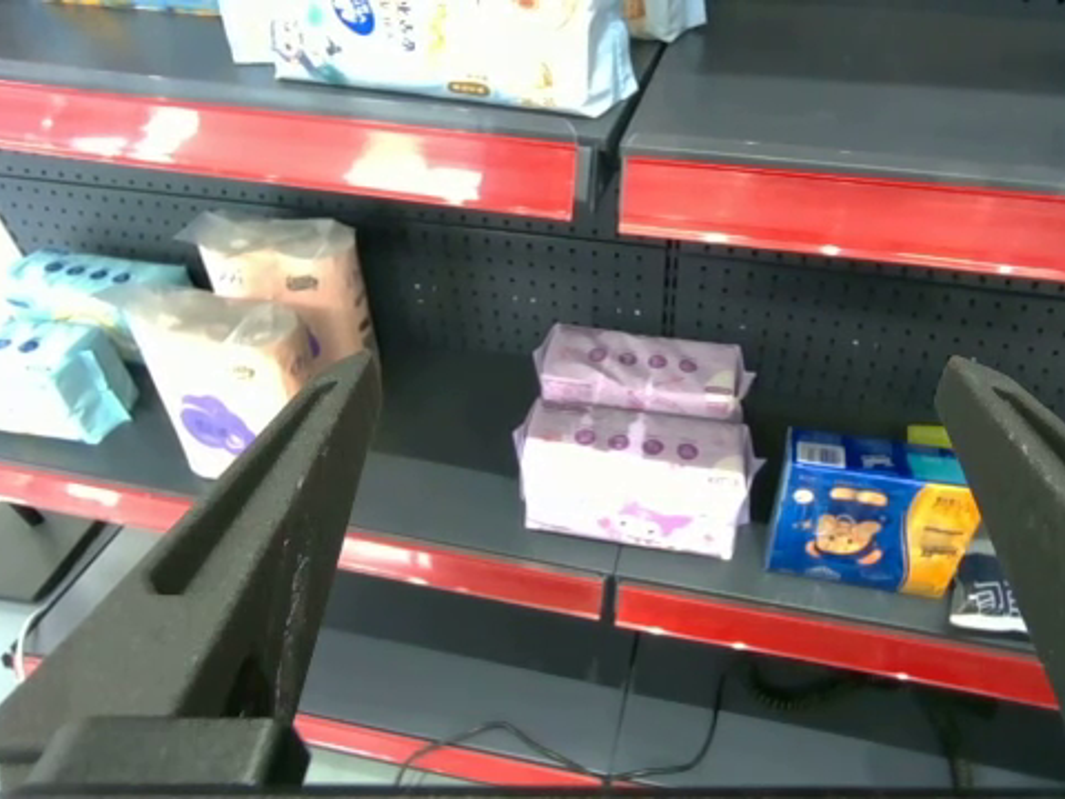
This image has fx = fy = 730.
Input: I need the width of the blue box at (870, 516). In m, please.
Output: About 0.165 meters.
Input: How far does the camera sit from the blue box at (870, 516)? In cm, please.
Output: About 60.6 centimeters.
